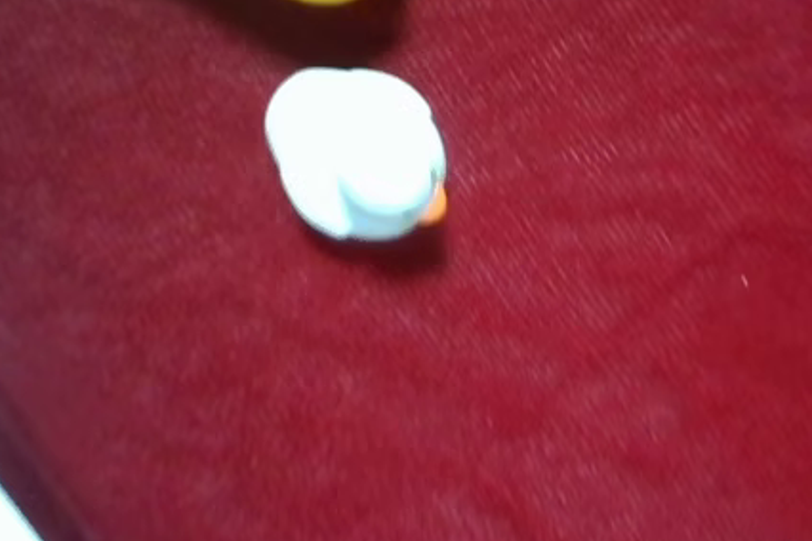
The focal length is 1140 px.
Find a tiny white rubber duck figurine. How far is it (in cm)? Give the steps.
Position in the image: (355, 141)
Opposite edges: (273, 154), (445, 154)
Span in the image = 445 − 273 = 172 px
True span ≈ 4.7 cm
Distance from the camera = focal length × true span ÷ span in the image = 1140 × 4.7 ÷ 172 = 31.2 cm
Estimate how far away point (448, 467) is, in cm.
35.4
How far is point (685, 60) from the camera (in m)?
0.349
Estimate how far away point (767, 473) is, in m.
0.368
